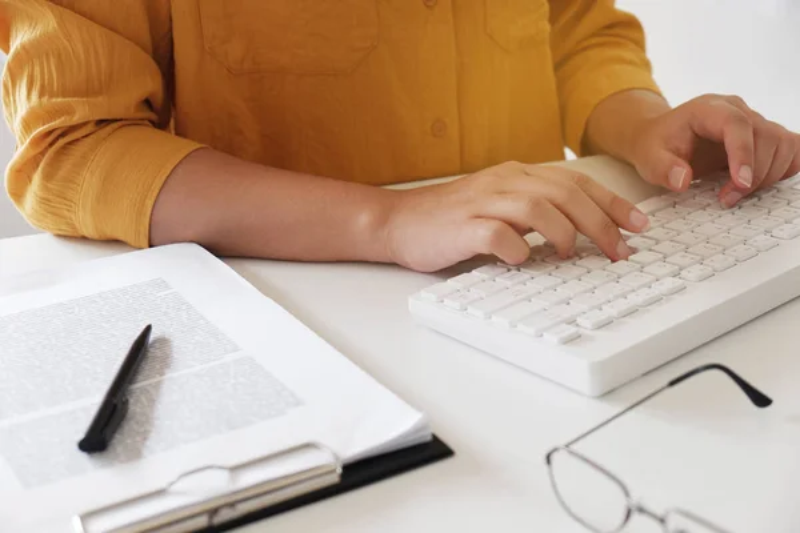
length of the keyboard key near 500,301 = 46 mm
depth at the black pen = 804 mm
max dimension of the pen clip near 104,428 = 38 mm
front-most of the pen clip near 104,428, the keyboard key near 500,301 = The pen clip
